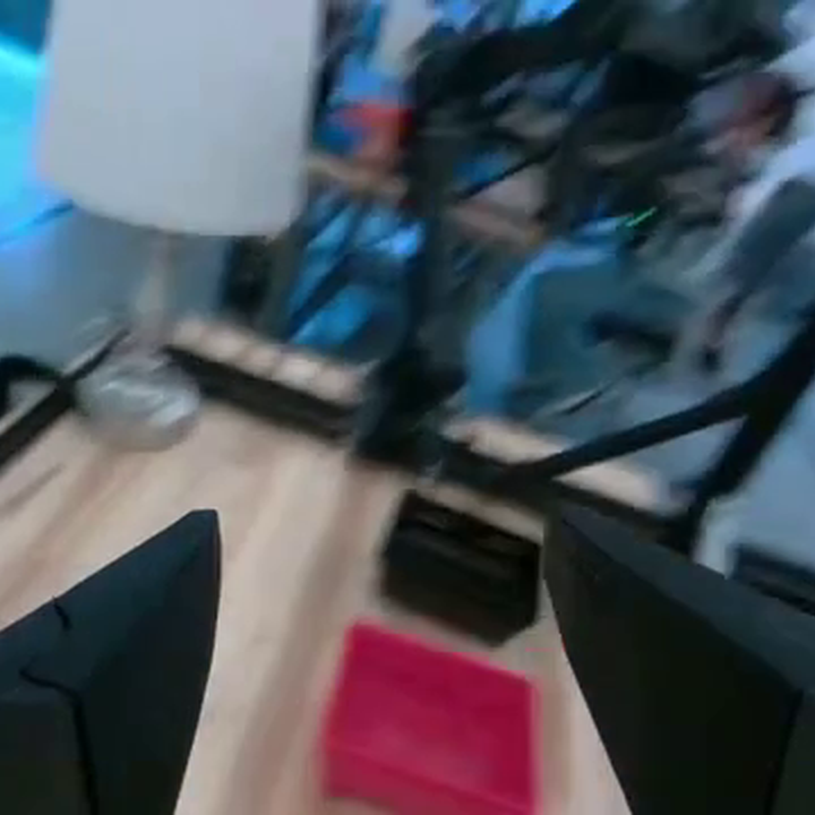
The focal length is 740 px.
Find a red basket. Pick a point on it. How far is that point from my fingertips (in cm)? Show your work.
Where the fingertips would meet: pixel (382, 542), depth ≈ 11.0 cm
Red basket: pixel (431, 711), depth ≈ 59.7 cm
Forward = object depth − fingertip depth = 59.7 − 11.0 = 48.7 cm
Right of the fingertips ≈ 8.5 cm
Down from the fingertips ≈ 22.4 cm
Total distance = √(forward² + right² + down²) = √(48.7² + 8.5² + 22.4²) = 54.3 cm
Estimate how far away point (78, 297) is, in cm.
301.5
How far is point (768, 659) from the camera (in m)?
0.062
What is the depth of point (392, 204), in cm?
218.9
